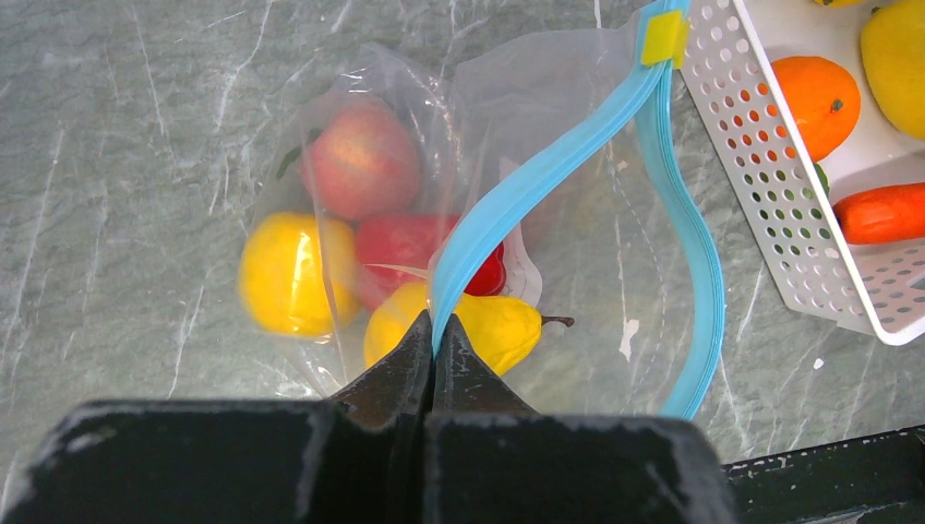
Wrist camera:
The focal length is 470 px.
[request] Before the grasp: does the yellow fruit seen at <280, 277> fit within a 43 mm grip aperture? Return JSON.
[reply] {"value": false}
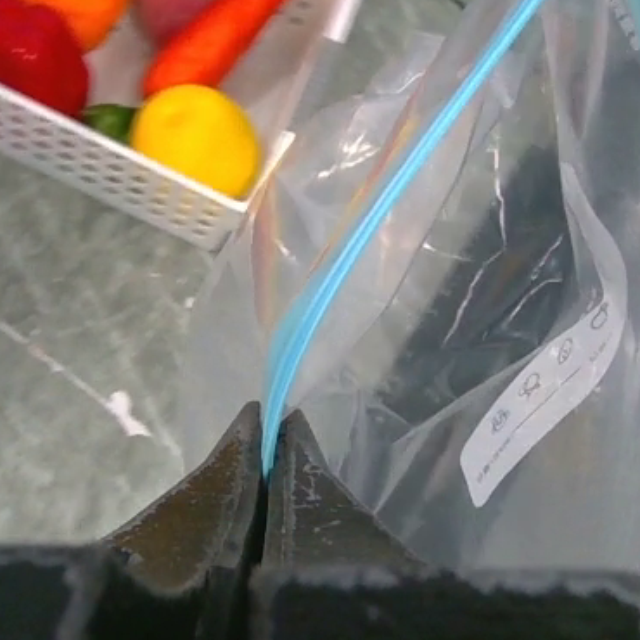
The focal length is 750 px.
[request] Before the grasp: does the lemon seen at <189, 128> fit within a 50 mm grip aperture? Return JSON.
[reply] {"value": false}
